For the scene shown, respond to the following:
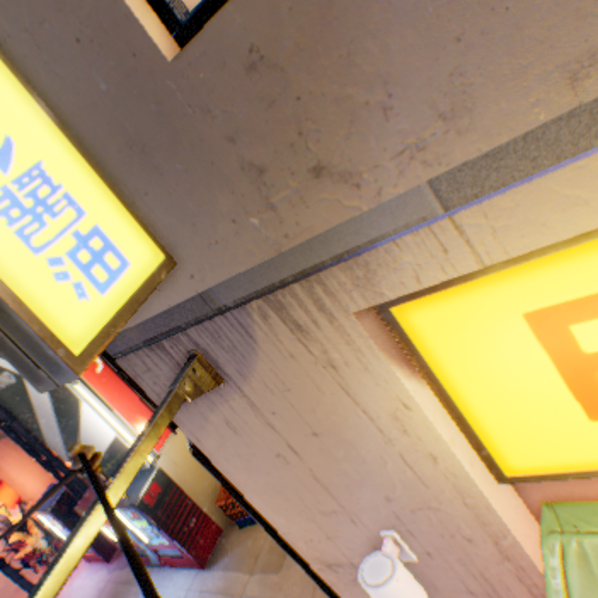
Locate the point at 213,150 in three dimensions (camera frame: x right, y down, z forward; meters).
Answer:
(-0.39, -0.64, 2.39)

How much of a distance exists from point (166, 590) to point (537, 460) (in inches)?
380

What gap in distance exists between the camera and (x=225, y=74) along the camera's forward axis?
2.17 meters

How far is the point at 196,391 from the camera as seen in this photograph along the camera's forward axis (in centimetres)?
316

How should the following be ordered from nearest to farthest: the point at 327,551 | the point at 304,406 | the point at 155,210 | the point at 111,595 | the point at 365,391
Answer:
the point at 155,210, the point at 365,391, the point at 304,406, the point at 327,551, the point at 111,595

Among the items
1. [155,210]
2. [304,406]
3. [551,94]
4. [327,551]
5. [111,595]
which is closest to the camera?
[551,94]

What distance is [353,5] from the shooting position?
1910 mm

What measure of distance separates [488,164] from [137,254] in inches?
63.0

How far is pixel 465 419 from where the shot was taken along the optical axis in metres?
3.05

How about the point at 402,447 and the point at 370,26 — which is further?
the point at 402,447

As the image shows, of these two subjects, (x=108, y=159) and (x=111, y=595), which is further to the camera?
(x=111, y=595)

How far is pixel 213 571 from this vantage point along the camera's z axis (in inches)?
394

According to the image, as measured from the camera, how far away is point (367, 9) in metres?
1.90

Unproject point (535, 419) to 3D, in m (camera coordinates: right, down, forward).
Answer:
(1.15, 0.62, 2.89)

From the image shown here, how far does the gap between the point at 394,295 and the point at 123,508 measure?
29.9ft

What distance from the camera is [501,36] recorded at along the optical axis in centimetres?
185

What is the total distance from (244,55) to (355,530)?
10.5 feet

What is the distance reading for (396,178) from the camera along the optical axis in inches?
87.4

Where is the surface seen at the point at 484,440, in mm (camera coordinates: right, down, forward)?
(979, 782, 3098)

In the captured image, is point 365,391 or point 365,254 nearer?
point 365,254

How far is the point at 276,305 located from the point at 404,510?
1.69 m

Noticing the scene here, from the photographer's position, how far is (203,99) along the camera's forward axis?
2.26 metres

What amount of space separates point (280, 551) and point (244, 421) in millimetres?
7012
